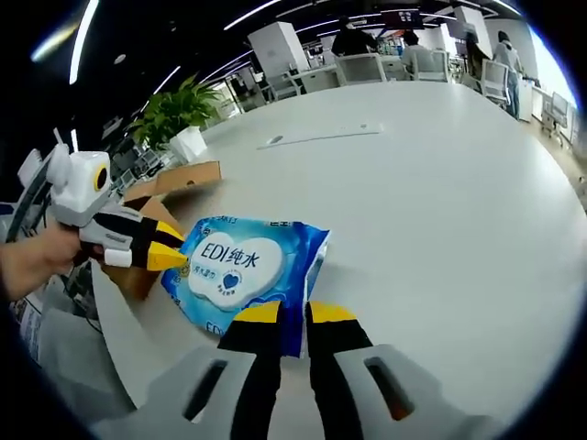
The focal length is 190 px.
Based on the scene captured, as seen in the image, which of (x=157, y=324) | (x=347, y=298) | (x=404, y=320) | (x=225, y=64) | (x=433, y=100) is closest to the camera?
(x=404, y=320)

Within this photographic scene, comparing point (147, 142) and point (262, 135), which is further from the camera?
point (147, 142)

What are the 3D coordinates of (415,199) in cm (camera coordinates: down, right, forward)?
(-2.0, 13.5, 18.5)

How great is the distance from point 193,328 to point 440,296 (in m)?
0.244

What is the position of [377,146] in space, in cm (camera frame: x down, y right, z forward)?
(-11.7, 13.6, 28.2)

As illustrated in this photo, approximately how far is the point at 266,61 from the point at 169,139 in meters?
5.474

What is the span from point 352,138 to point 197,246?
0.307 metres

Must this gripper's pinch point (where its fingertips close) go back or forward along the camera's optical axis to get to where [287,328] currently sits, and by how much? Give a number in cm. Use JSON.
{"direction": "back", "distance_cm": 1.9}

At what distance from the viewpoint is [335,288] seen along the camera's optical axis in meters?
0.155

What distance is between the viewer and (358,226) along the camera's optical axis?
0.191 meters

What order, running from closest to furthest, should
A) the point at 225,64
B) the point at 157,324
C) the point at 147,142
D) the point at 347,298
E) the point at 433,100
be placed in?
the point at 347,298, the point at 157,324, the point at 433,100, the point at 147,142, the point at 225,64

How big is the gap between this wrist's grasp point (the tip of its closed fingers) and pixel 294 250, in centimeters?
3.7

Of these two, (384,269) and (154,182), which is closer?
(384,269)

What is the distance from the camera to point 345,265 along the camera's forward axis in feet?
0.547

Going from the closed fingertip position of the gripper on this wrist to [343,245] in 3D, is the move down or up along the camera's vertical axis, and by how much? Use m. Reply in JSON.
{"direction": "up", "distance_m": 0.028}

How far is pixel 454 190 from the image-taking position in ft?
0.554

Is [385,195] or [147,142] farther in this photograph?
[147,142]

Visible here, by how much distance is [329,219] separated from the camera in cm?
21.2

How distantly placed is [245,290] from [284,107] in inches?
30.81

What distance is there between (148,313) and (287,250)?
0.831 feet

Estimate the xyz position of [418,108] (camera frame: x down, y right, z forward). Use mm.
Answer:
(-268, 304, 346)

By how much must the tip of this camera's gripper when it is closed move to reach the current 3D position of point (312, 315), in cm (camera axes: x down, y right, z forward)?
(-0.5, -0.2, -3.8)

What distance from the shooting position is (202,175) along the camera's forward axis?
0.334 meters

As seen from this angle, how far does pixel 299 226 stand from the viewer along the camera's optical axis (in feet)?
0.516

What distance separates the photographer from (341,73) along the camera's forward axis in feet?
4.920

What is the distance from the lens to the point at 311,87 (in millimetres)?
2593

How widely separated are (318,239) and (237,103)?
6163mm
